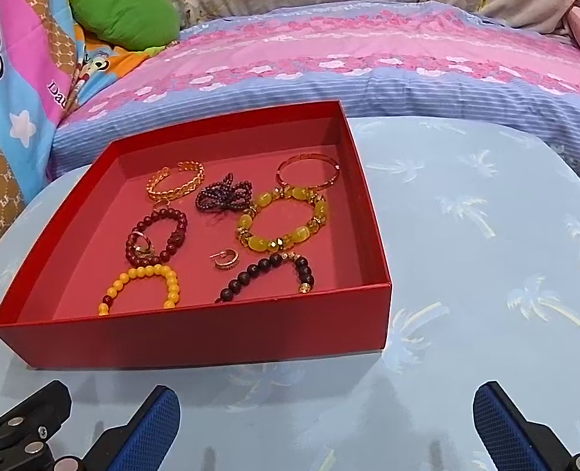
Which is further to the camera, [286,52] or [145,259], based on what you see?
[286,52]

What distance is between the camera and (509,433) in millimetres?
69

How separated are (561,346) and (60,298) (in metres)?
0.349

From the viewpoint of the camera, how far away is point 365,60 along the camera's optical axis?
0.497 meters

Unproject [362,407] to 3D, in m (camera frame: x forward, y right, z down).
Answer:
(0.157, 0.034, 0.081)

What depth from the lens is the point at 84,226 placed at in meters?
0.295

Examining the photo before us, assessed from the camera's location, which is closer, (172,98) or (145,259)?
(145,259)

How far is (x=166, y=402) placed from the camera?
3.73 inches

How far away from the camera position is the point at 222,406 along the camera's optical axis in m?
0.169

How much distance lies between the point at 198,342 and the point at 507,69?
0.588 meters

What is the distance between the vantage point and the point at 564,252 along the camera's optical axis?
0.685 feet

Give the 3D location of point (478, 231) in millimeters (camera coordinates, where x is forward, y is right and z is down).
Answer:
(236, 133, -6)

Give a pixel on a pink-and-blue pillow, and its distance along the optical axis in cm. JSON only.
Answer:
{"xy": [383, 68], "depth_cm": 45.4}

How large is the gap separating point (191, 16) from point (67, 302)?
111.3cm

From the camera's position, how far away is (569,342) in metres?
0.157

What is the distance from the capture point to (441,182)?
286 mm

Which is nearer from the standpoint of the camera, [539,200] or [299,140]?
[539,200]

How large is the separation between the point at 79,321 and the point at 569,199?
0.373 metres
